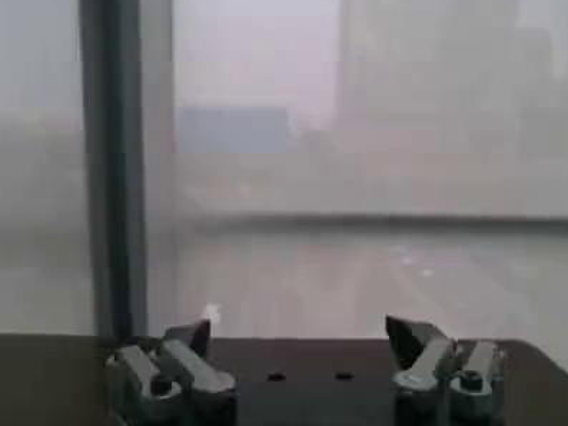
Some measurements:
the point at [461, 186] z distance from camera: 85 cm
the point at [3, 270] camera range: 83 cm
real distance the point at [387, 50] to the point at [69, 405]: 72 cm
